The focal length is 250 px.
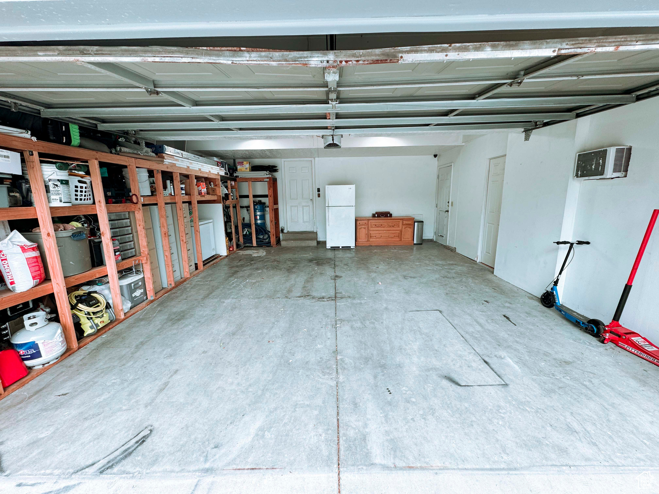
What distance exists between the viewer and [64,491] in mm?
1335

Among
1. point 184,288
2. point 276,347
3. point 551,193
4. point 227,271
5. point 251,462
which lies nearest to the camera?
point 251,462

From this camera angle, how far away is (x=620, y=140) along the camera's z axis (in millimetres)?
2594

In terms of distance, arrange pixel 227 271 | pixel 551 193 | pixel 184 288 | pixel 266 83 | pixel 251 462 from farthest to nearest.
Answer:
pixel 227 271
pixel 184 288
pixel 551 193
pixel 266 83
pixel 251 462

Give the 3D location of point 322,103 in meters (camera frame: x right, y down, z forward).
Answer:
(-0.07, -1.49, 2.65)

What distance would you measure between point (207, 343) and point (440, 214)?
6.79m

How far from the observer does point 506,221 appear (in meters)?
4.12

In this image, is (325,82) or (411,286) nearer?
(325,82)

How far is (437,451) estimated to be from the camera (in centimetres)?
151

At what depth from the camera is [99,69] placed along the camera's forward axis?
1.62 m

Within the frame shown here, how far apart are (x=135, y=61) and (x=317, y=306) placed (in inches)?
113

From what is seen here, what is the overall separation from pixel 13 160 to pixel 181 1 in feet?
8.32

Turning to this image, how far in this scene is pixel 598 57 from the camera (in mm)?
1669

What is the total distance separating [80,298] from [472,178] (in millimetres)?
6690

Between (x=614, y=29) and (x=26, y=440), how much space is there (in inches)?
172

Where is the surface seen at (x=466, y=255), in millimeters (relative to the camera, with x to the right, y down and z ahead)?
(3144, 188, 5824)

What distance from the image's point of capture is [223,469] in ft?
4.70

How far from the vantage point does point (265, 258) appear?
6.04 m

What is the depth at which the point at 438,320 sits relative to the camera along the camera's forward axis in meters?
3.02

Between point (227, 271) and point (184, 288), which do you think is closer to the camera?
point (184, 288)

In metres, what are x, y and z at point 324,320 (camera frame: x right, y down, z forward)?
(-0.06, 0.88, 3.04)

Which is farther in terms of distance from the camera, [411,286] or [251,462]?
[411,286]

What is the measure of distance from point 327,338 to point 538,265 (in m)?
3.14
